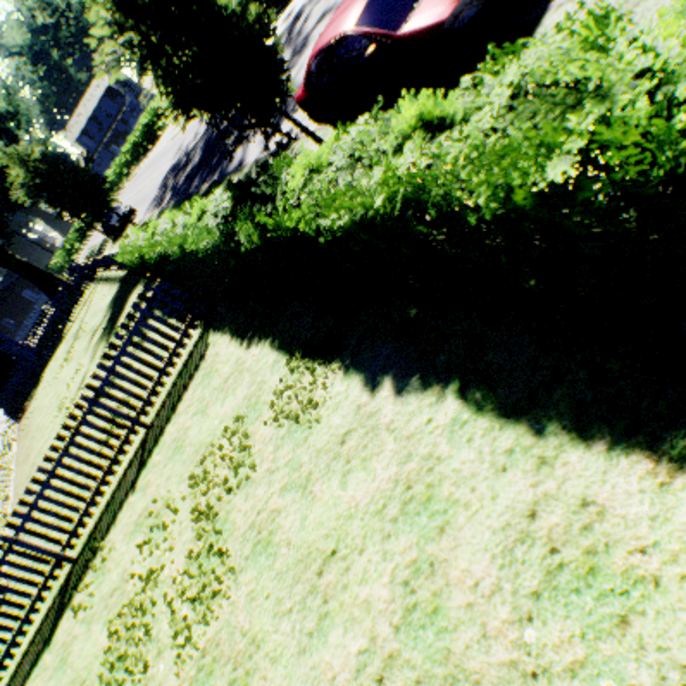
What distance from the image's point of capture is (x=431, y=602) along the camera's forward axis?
14.8ft

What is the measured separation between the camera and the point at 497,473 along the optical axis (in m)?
4.62

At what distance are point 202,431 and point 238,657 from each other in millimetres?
4189

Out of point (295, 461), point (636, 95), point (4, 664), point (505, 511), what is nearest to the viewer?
point (636, 95)

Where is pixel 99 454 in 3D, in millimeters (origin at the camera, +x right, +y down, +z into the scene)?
(-5285, 2368, 11447)

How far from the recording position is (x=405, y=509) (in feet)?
16.9

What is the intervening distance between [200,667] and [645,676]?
4794mm

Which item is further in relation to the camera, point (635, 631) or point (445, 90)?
point (445, 90)

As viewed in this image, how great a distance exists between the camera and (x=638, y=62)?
2979 millimetres

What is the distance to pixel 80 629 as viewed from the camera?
9381 millimetres

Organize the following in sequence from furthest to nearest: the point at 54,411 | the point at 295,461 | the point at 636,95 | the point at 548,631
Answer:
the point at 54,411
the point at 295,461
the point at 548,631
the point at 636,95

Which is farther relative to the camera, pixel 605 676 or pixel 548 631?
pixel 548 631

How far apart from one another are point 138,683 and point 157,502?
2907 mm

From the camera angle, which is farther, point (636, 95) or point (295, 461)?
point (295, 461)

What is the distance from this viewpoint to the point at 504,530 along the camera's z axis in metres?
4.34

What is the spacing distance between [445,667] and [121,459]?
940 cm

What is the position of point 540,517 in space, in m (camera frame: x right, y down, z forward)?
(1.36, 1.22, 4.18)

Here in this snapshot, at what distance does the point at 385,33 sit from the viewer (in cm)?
824

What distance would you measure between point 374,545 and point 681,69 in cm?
421

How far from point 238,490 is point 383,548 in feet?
9.92

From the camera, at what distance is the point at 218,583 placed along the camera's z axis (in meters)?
6.77

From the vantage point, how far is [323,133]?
39.3 feet

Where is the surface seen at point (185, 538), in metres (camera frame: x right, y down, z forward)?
(-2.36, 2.85, 8.06)
